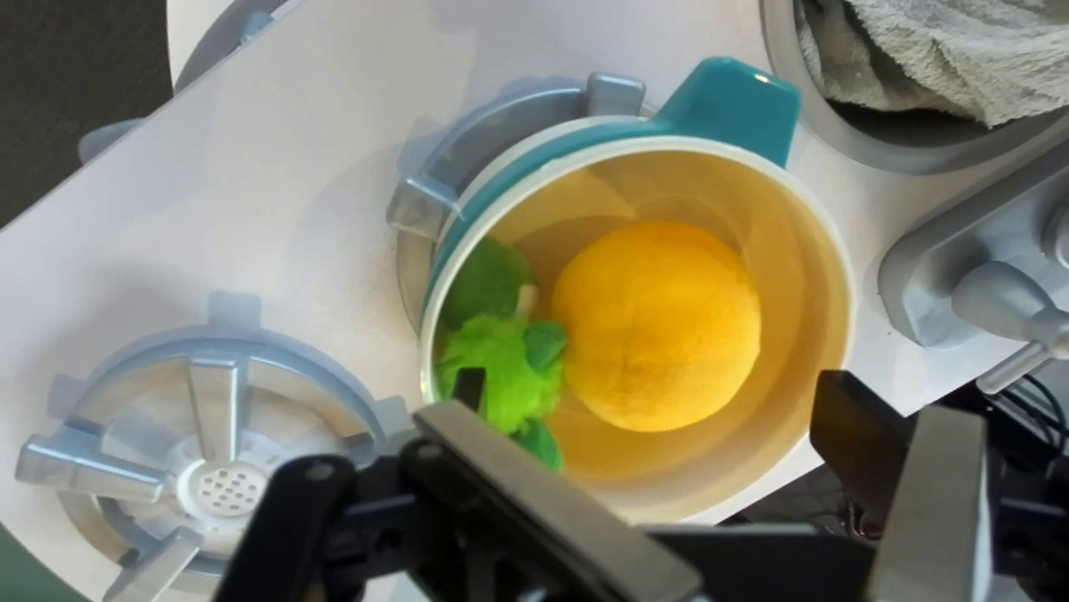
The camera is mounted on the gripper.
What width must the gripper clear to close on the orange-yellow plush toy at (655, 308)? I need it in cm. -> 5.6 cm
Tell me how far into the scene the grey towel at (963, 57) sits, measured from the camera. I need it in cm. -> 21.8 cm
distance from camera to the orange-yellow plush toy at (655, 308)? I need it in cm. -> 17.0 cm
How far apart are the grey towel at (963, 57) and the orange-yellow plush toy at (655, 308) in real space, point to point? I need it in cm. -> 15.6 cm
